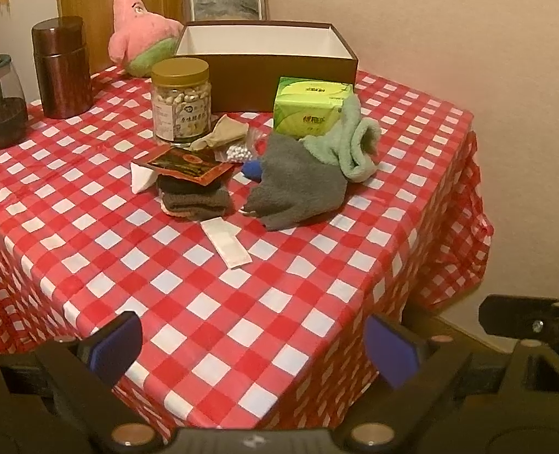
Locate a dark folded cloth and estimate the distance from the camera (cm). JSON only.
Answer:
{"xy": [194, 201], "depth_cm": 50.9}

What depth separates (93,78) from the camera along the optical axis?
2.836ft

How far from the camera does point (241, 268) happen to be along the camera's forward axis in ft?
1.561

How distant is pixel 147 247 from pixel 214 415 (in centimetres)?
23.5

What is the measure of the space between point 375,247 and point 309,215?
0.310 ft

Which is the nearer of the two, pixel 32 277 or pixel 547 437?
pixel 547 437

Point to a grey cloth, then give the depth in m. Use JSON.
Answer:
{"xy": [298, 193], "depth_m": 0.538}

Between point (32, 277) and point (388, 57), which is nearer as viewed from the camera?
point (32, 277)

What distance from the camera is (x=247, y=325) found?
1.364 feet

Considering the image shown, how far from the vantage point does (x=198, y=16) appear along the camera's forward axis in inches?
36.97

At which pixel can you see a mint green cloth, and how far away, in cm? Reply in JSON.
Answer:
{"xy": [347, 141], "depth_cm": 56.1}

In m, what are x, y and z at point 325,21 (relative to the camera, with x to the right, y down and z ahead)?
(0.125, -0.524, 0.950)

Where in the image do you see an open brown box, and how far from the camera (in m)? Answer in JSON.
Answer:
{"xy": [265, 61], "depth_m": 0.691}

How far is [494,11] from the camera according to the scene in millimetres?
693

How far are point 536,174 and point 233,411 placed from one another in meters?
0.860

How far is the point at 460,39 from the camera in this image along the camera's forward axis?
0.777 metres

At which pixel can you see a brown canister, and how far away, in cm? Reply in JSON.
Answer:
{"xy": [62, 67], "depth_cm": 65.9}

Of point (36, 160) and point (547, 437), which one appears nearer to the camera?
point (547, 437)

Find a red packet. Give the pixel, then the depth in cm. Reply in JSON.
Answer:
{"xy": [188, 165], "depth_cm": 54.6}

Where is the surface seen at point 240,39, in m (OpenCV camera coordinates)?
(-0.087, -0.439, 0.882)

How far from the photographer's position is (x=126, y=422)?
62mm

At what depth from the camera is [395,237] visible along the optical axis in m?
0.532

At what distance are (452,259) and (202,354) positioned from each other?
0.919m
